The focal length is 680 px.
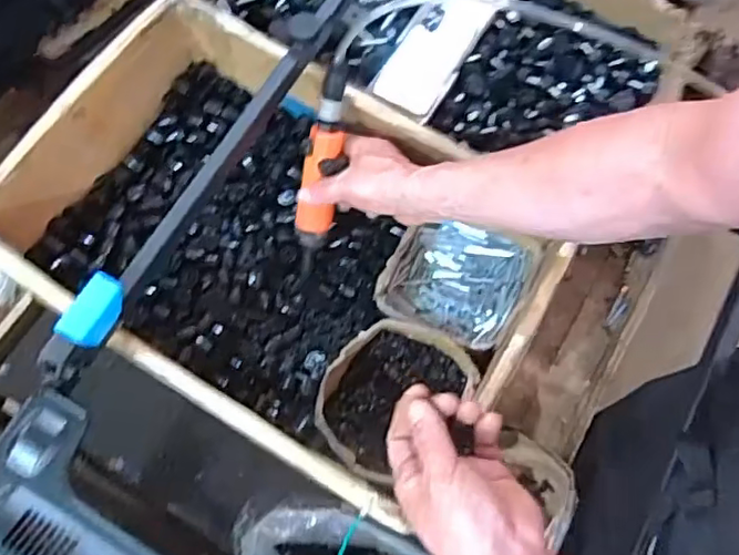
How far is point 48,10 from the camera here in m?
1.452

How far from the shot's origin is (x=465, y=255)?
0.801 m

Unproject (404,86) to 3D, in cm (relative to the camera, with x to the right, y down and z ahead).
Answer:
(4.3, -23.2, 81.2)

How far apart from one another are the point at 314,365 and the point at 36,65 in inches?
47.03

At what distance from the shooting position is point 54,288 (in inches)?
24.32

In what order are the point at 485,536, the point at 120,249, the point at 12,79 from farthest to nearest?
the point at 12,79 → the point at 120,249 → the point at 485,536

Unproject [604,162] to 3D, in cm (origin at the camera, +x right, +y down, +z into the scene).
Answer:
(17.3, -8.5, 49.3)

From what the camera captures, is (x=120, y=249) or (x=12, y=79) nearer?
(x=120, y=249)

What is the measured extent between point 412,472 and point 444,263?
0.339 meters

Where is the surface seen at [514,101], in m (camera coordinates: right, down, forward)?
(0.181, -0.220, 0.833)

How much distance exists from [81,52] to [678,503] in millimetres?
1592

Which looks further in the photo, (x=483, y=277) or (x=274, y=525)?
(x=483, y=277)

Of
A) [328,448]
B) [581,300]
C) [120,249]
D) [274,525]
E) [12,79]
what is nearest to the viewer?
[274,525]

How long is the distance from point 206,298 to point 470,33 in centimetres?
45.7

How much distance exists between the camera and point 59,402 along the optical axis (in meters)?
0.545

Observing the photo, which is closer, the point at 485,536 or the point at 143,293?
the point at 485,536

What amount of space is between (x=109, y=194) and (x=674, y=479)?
0.668 m

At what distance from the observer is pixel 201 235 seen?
2.614 feet

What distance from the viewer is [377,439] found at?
29.55 inches

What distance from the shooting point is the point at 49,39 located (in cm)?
151.0

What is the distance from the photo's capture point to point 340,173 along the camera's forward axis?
67.6cm

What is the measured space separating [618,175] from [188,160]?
52.3cm

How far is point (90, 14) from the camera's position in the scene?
1531mm
